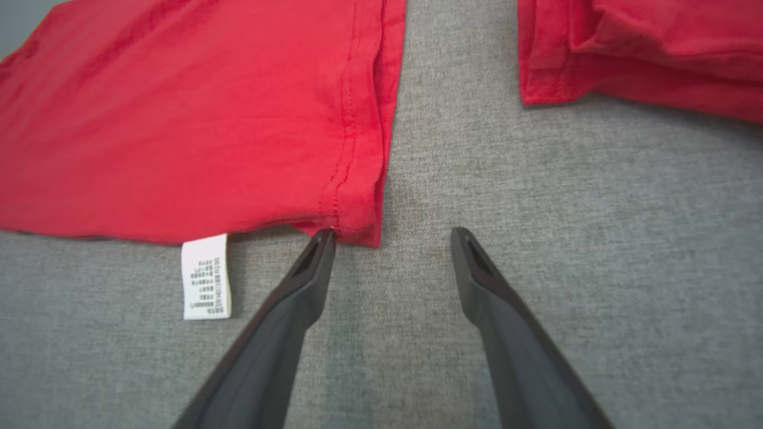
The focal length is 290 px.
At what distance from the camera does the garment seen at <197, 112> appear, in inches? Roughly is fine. around 6 in
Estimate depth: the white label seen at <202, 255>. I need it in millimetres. around 112 mm
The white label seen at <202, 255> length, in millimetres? around 30 mm
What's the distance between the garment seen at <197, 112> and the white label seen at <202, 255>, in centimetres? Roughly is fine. around 8 cm
